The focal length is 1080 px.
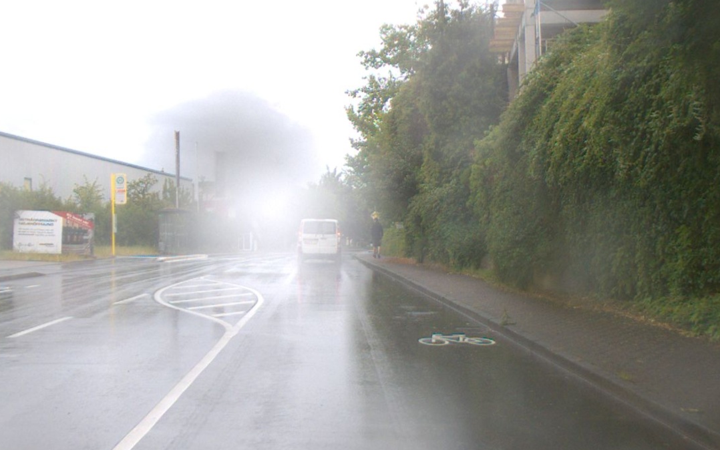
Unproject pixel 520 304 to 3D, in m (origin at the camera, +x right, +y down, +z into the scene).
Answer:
(2.68, 1.26, 17.91)

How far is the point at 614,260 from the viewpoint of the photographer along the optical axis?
55.2ft

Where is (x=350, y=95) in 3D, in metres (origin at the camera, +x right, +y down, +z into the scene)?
(-0.51, -6.72, 58.74)

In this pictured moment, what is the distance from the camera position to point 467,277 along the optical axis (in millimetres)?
26304

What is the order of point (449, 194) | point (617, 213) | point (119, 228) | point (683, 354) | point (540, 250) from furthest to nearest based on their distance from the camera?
1. point (119, 228)
2. point (449, 194)
3. point (540, 250)
4. point (617, 213)
5. point (683, 354)

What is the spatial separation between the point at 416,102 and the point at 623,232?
2280 centimetres

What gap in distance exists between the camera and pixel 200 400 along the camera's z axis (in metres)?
9.23

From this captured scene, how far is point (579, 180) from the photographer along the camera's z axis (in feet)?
59.9

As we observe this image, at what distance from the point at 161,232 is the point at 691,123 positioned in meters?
52.1

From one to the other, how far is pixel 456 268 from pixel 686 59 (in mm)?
19993

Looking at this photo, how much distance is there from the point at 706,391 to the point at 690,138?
5.21 m

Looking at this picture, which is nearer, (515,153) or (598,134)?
(598,134)

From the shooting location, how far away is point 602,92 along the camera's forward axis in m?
15.3

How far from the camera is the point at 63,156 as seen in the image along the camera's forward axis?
62.7 metres

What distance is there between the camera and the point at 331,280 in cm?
4456

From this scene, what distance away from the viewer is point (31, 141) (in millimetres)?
58176

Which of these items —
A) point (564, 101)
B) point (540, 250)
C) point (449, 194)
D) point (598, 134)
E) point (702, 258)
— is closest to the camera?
point (702, 258)

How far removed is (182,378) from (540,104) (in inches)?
458

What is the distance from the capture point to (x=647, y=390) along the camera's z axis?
8963 millimetres

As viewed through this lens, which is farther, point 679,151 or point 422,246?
point 422,246

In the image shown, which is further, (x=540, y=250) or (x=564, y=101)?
(x=540, y=250)

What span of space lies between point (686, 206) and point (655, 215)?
0.97 metres

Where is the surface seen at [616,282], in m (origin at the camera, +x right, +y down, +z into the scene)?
(4.09, 0.87, 17.13)
